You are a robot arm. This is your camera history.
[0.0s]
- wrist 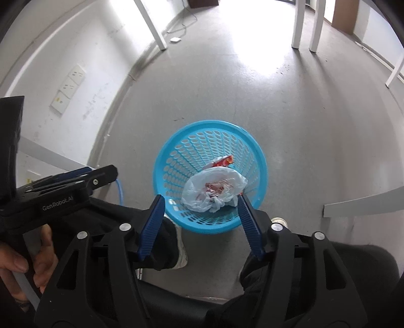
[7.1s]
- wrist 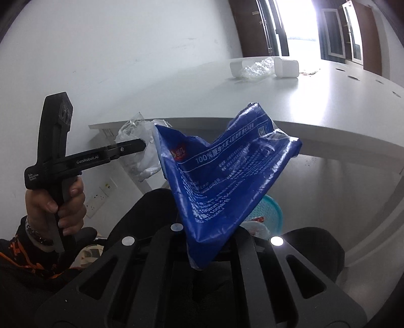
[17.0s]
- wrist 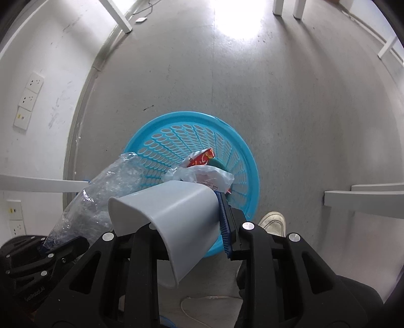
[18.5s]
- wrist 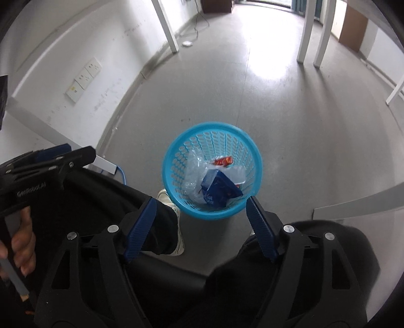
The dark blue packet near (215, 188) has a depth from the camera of 432 mm.
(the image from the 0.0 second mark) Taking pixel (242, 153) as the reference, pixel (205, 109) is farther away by 286 mm.
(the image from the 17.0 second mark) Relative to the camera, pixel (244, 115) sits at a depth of 511 mm.
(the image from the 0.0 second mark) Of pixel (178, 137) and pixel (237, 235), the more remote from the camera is pixel (237, 235).
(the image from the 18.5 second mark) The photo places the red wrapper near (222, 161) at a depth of 555 mm.
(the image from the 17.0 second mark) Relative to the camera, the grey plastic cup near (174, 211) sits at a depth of 79 mm.
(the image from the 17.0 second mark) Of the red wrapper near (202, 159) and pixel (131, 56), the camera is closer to the red wrapper near (202, 159).
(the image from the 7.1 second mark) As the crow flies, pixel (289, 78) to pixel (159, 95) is 424 mm.
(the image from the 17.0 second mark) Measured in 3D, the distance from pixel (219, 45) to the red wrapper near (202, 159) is 562 mm.
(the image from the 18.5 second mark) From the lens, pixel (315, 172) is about 562 mm away.
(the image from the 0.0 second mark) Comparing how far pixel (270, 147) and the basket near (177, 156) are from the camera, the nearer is the basket near (177, 156).
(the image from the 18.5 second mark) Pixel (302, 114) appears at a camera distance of 675 mm.
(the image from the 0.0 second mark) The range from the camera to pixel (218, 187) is 455 mm.
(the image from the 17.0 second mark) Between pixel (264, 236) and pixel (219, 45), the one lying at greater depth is pixel (219, 45).
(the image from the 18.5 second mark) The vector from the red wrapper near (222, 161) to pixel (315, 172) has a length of 441 mm.
